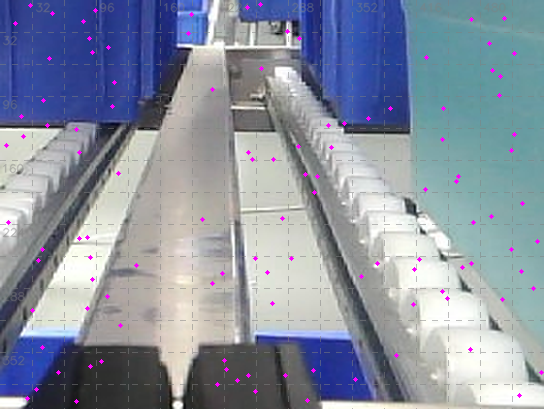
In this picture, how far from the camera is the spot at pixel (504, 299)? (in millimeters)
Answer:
339 mm
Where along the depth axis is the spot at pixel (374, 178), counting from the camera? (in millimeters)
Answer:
512 mm
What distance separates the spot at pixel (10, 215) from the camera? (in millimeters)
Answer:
445 mm
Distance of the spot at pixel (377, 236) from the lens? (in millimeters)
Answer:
425 mm
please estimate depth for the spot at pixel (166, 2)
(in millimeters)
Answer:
744 mm
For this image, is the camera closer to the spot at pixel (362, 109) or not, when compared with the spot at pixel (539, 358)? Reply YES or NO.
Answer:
NO
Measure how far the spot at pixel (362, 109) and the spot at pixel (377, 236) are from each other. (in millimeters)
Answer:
270 mm
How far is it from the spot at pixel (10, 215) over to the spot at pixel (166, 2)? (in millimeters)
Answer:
345 mm
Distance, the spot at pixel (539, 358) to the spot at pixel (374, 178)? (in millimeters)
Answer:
225 mm
